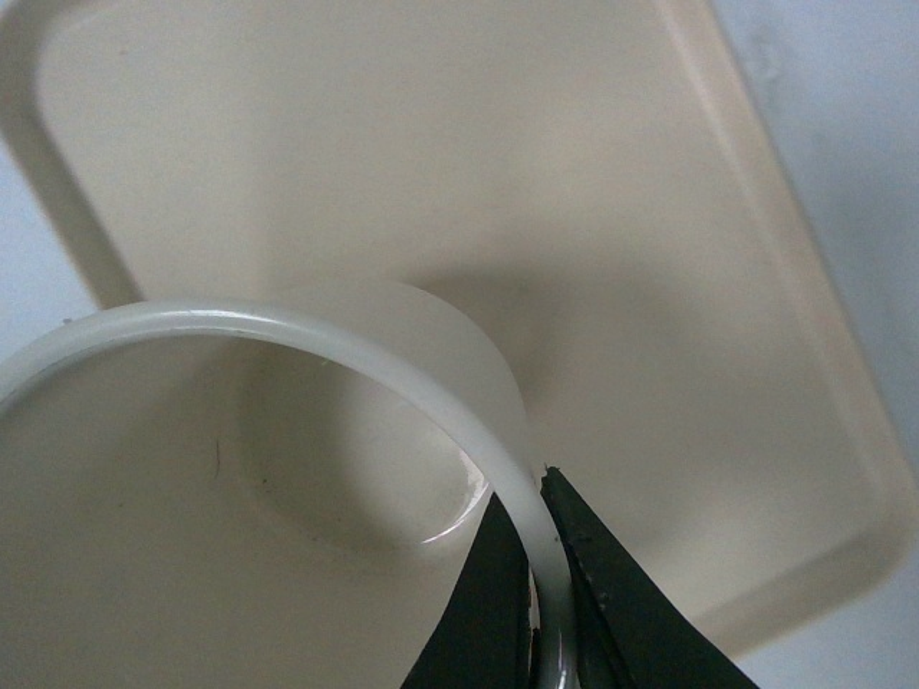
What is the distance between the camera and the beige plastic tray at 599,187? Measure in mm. 195
